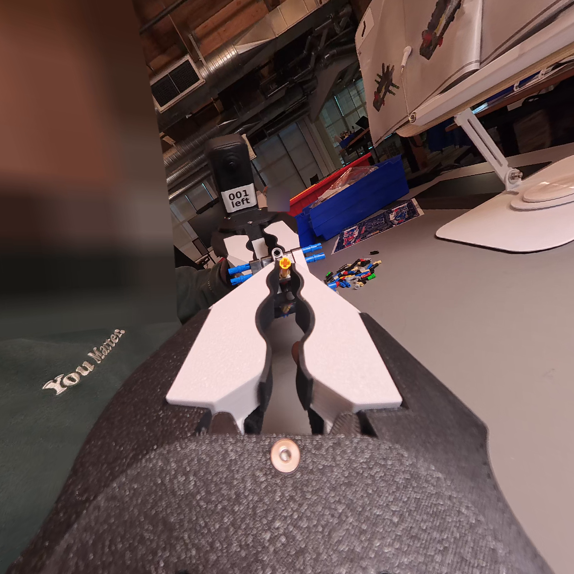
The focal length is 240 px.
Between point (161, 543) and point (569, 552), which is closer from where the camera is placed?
point (161, 543)

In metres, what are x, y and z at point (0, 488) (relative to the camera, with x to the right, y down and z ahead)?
(-0.203, 0.143, 0.171)

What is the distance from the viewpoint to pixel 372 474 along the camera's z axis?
0.154ft

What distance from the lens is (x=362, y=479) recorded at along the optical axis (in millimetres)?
46

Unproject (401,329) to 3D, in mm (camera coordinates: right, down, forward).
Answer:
(113, 42, 237)

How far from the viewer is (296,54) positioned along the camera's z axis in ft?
14.72

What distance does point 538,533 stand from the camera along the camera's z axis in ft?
0.32

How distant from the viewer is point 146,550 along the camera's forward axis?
0.126ft

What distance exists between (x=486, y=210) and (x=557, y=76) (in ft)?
5.22

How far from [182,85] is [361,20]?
3547 mm

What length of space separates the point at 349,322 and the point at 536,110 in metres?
2.28

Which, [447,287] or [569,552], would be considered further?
[447,287]

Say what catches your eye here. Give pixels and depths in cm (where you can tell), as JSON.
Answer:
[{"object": "printed sheet", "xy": [379, 223]}, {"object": "clear plastic bag", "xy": [354, 175]}, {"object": "white stand", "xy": [503, 217], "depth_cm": 30.2}]

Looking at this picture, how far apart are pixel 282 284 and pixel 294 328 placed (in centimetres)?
20.7

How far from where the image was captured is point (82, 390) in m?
0.24

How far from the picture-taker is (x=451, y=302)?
23.2 centimetres

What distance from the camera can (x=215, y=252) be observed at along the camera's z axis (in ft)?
0.81

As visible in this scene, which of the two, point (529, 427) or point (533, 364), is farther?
point (533, 364)
